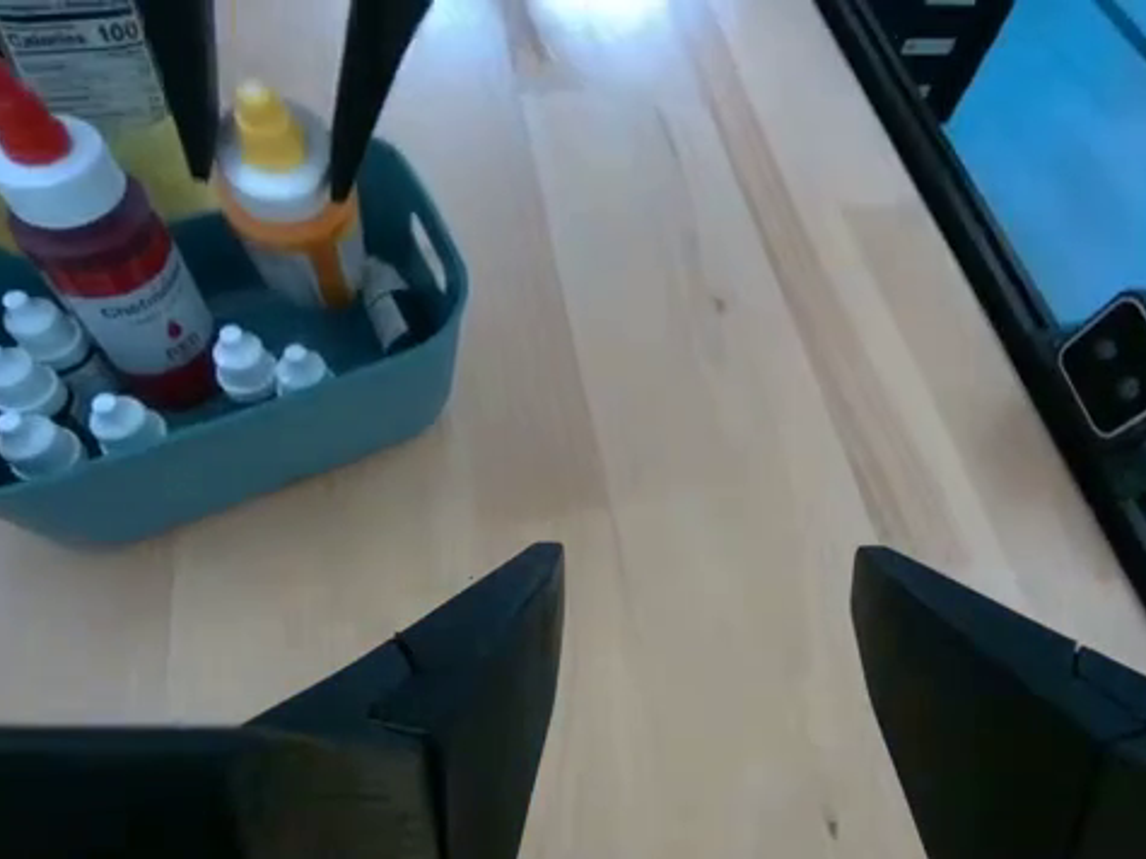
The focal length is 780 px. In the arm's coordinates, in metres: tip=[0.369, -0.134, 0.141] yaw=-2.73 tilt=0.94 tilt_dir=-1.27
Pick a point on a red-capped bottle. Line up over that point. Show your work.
Red-capped bottle: at (88, 230)
Spot straight below the gripper: (598, 777)
Error right in the image ≈ -0.149 m
Error up in the image ≈ 0.117 m
Image right, in the arm's axes = (cos(yaw), sin(yaw)) = (cos(-2.73), sin(-2.73)) = (-0.916, -0.400)
Image up, in the arm's axes = (-sin(yaw), cos(yaw)) = (0.400, -0.916)
Move = error right · image right + error up · image up = -0.149 · (-0.916, -0.400) + 0.117 · (0.400, -0.916) = (0.183, -0.048) m
Target = tip + move = (0.369, -0.134) + (0.183, -0.048) = (0.552, -0.182) m
Distance to move = √(0.183² + (-0.048)²) = 0.189 m
Lined up before moving (within 0.02 m)? 0.189 ≥ 0.02, so no
